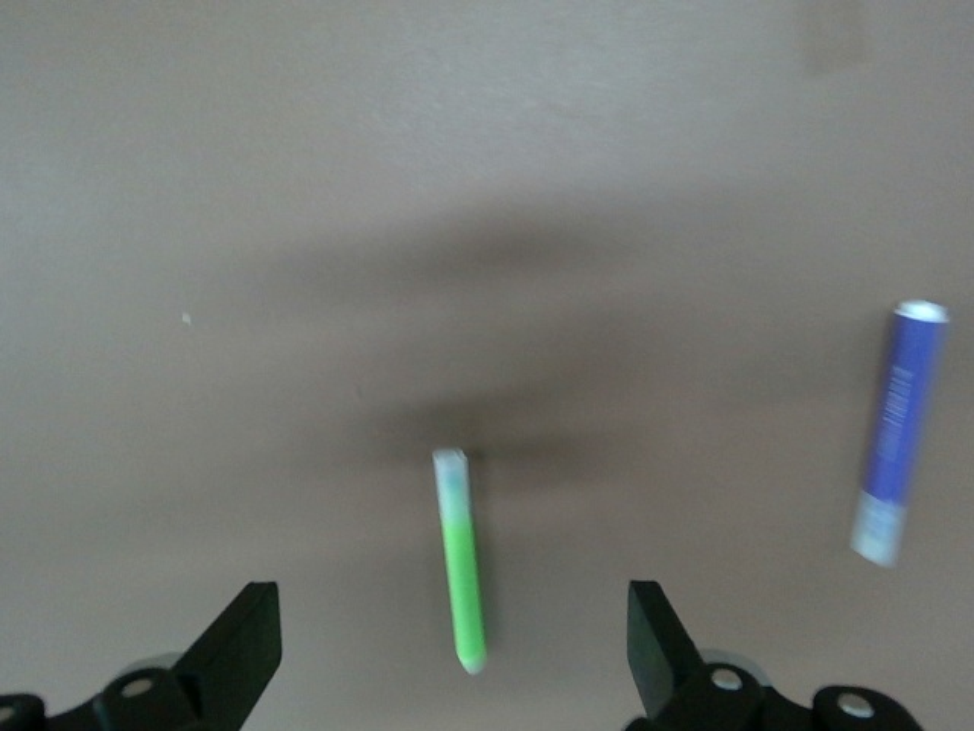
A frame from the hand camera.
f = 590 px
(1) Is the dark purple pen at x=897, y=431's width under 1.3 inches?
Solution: Yes
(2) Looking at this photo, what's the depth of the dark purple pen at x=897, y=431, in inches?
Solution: Roughly 10.8 inches from the viewpoint.
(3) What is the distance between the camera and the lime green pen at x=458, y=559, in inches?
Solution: 12.1 inches.
